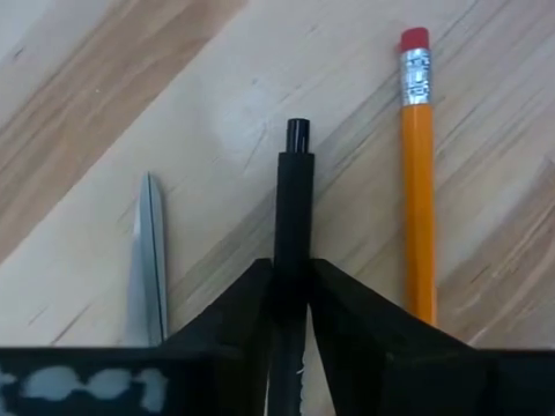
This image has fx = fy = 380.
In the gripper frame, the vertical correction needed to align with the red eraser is 2.5 inches up.
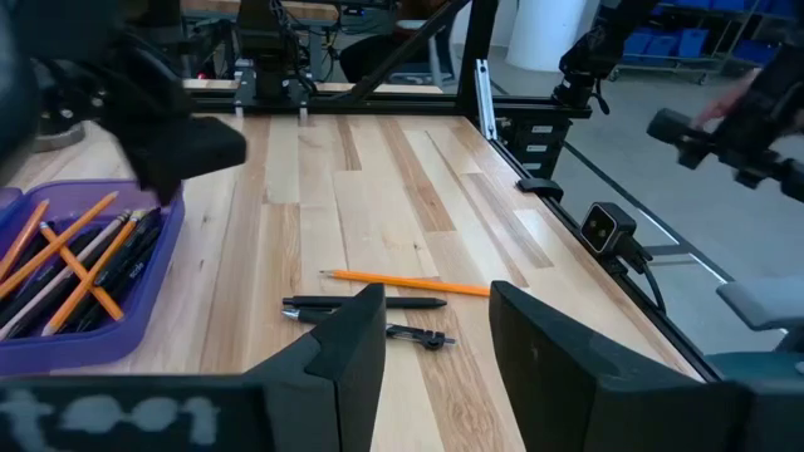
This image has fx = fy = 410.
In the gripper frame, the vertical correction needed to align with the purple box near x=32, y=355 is 4.5 inches down.
